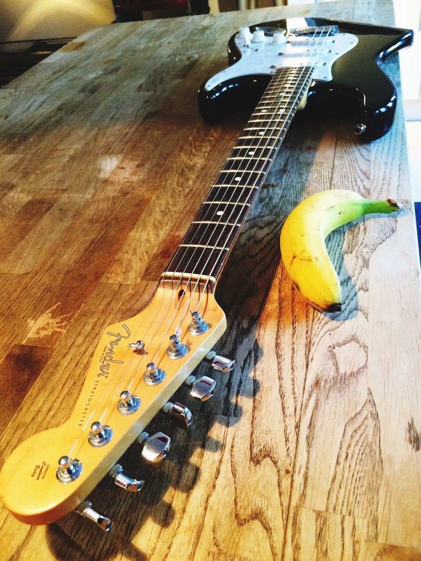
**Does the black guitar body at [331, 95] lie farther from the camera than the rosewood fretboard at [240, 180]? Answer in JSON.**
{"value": true}

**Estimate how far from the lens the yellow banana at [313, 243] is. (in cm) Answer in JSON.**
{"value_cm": 70.9}

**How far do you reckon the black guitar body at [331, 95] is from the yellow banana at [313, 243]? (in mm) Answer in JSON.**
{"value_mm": 328}

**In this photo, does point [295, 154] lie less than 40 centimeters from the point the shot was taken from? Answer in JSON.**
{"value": false}

